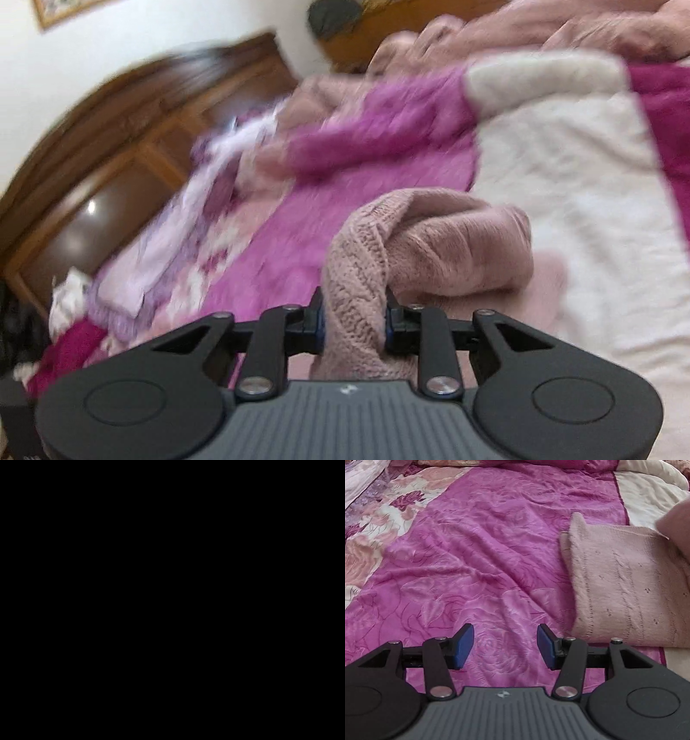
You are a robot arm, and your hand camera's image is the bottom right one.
How much extra depth does the magenta rose-patterned quilt near [476, 549] have over the surface at [411, 657]? In centimeters, please. Just the number.
20.9
Say the depth of the surface at [368, 477]. In centimeters, please. Just the number.
38.2
camera to the surface at [604, 593] longer than camera to the surface at [565, 547]? (yes/no)
No.
Please tell me the depth of the surface at [659, 620] as seen from the camera. In centimeters, please. Just the number.
21.9
